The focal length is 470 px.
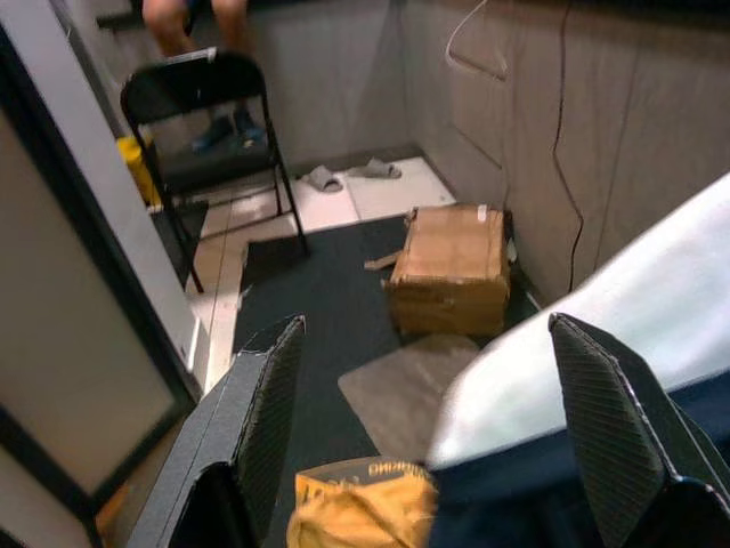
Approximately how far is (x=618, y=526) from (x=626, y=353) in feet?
0.10

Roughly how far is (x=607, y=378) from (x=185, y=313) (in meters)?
1.17

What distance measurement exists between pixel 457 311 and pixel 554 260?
0.816 feet

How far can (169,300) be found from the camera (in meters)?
1.06

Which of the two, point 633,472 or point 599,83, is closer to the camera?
point 633,472

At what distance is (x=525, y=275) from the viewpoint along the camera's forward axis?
4.049 ft

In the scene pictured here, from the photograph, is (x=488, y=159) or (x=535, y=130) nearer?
(x=535, y=130)

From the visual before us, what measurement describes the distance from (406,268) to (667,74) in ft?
2.10

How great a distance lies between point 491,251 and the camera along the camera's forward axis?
1.12 m

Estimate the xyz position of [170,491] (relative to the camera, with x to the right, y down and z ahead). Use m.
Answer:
(-0.027, 0.030, 0.063)

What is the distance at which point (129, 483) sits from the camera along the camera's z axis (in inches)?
37.78

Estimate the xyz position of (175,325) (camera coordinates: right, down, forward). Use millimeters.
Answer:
(-448, 117, 1067)

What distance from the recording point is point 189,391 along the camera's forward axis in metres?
1.07

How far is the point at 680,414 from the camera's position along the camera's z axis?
0.243ft

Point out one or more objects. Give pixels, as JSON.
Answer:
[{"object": "white panel", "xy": [622, 299]}, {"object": "folding chair", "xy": [199, 107]}]

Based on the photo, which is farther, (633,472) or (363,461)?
(363,461)

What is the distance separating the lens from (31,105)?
2.393ft

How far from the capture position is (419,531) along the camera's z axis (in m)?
0.33
